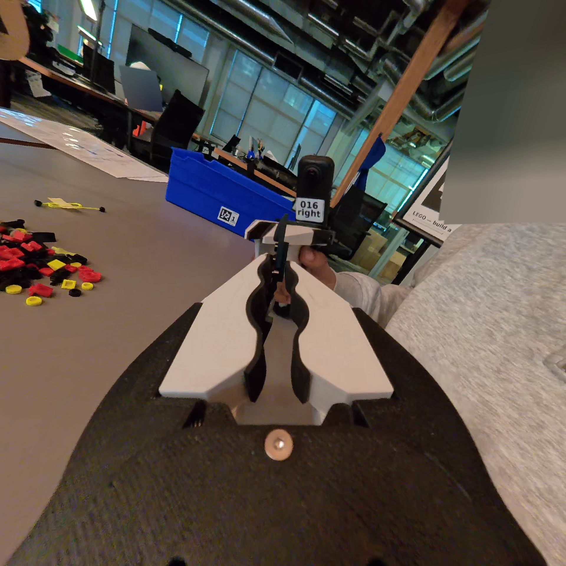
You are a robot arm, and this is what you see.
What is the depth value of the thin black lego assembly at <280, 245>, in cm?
The depth is 14.4 centimeters.
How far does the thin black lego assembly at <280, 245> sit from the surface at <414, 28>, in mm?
approx 4365 millimeters
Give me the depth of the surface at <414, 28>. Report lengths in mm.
Roughly 2853 millimeters from the viewpoint.
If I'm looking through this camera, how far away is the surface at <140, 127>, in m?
About 3.125 meters.
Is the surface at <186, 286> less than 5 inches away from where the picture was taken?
Nope
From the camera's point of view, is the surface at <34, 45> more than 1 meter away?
Yep
